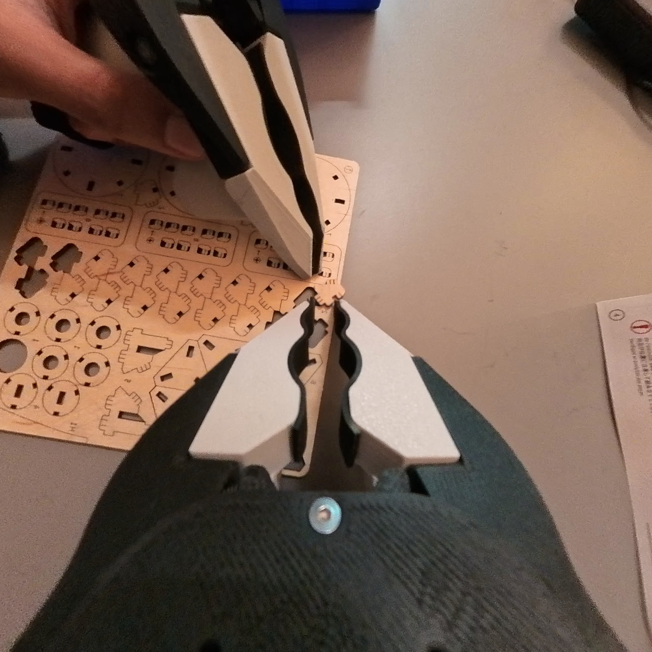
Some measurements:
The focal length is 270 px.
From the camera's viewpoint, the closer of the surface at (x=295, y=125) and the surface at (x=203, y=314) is the surface at (x=295, y=125).
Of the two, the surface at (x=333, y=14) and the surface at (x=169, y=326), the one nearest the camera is the surface at (x=169, y=326).
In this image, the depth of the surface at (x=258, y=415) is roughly seventy-three millimetres.
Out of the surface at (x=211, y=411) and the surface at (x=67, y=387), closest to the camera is the surface at (x=211, y=411).
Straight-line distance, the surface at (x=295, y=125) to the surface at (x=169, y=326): one hundred eighteen millimetres.
